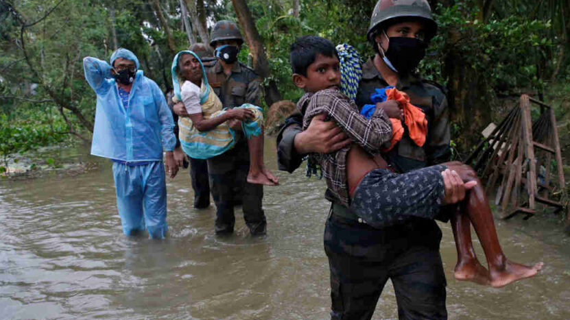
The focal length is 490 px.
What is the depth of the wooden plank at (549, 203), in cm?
539.8
